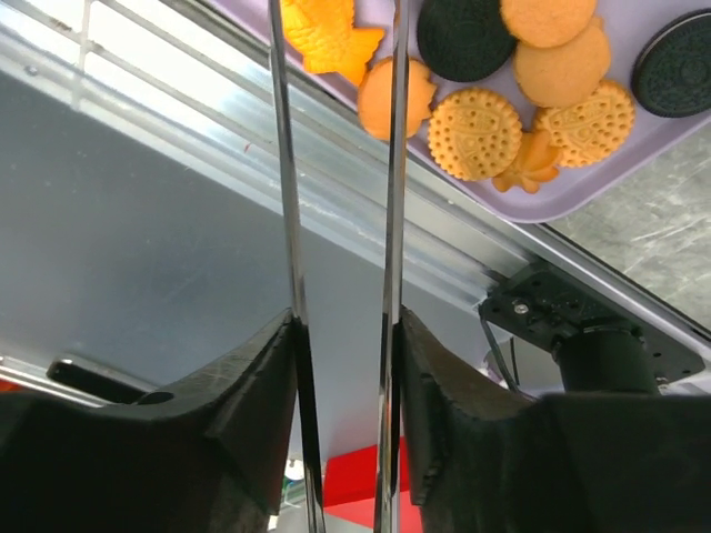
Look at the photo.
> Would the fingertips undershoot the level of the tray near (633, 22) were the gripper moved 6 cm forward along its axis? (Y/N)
Y
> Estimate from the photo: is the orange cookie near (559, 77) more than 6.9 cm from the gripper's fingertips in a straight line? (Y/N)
Y
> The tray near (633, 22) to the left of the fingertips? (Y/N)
N
